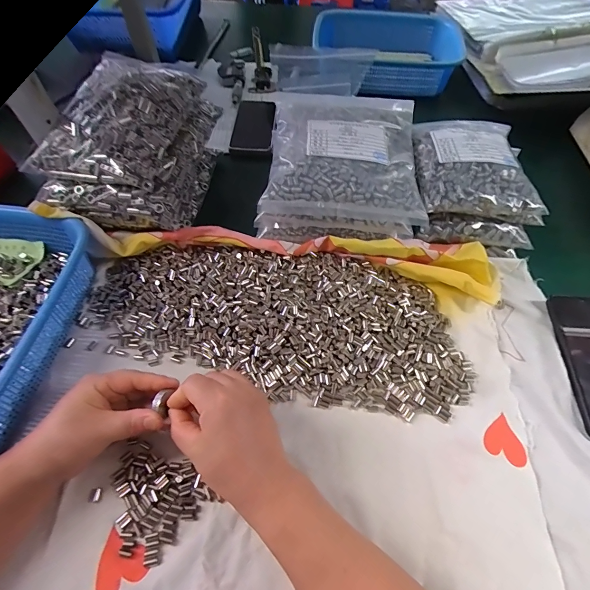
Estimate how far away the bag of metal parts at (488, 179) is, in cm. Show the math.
Edges: (419, 189), (537, 190)
True size ≈ 15.2 cm
Apparent size = sqrt((537 - 419)^2 + (190 - 189)^2) = 118 px
Focal length ≈ 340 px
Depth = focal length * true size / apparent size = 340 * 15.2 / 118 = 43.8 cm
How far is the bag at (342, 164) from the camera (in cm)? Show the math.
Edges: (256, 213), (427, 213)
True size ≈ 22.1 cm
Apparent size = 427 - 256 = 171 px
Depth = focal length * true size / apparent size = 340 * 22.1 / 171 = 43.9 cm
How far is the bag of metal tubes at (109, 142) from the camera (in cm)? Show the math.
Edges: (24, 162), (216, 161)
True size ≈ 24.7 cm
Apparent size = sqrt((216 - 24)^2 + (162 - 161)^2) = 192 px
Depth = focal length * true size / apparent size = 340 * 24.7 / 192 = 43.7 cm
